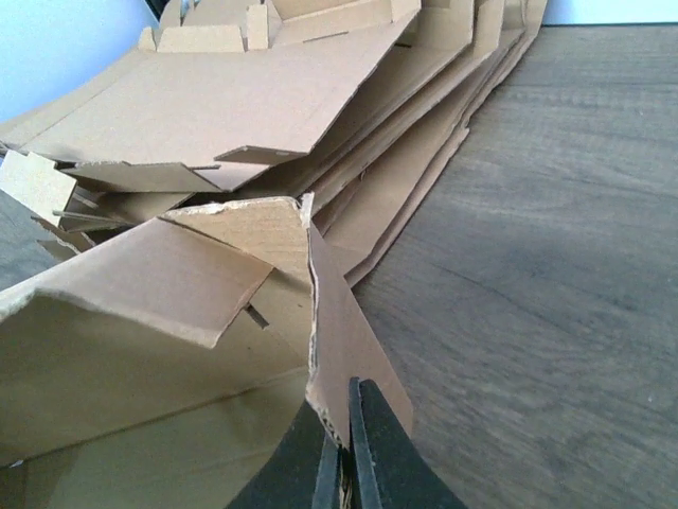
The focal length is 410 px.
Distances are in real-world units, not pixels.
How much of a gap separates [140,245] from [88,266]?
1.5cm

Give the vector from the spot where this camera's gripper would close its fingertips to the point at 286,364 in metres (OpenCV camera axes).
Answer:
(-0.024, 0.013, 0.085)

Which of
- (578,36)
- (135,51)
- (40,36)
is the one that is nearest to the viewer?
(578,36)

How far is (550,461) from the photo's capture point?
16.6 centimetres

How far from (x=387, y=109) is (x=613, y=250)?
6.56 inches

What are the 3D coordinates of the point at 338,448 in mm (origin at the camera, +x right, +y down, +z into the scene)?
(0, 31, 65)

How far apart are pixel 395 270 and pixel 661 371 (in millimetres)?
133

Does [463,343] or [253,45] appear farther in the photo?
[253,45]

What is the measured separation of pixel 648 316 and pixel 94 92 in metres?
0.505

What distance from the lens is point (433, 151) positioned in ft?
0.929

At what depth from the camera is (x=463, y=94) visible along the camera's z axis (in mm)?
302

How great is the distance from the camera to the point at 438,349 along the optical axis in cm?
21.0

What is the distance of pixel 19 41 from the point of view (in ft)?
1.843

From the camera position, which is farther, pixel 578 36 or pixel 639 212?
pixel 578 36

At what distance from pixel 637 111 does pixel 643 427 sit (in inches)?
7.97

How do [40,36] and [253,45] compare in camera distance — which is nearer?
[253,45]

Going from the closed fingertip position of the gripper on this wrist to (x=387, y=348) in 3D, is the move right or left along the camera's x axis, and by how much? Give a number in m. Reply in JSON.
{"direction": "right", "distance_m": 0.025}

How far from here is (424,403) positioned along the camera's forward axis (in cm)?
19.6

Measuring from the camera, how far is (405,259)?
0.251m

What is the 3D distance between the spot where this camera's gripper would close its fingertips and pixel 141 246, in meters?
0.074

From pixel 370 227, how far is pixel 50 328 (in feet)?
0.575

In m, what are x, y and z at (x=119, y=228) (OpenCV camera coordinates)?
(-0.130, -0.015, 0.245)

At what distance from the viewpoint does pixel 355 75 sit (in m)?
0.269

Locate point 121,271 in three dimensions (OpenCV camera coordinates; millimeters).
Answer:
(-60, 5, 114)

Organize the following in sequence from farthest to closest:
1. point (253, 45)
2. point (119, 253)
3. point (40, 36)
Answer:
point (40, 36) → point (253, 45) → point (119, 253)

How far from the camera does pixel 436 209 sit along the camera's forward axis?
266mm

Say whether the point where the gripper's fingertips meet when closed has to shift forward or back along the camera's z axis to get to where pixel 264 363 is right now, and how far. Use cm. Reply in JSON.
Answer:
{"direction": "forward", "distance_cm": 8.2}
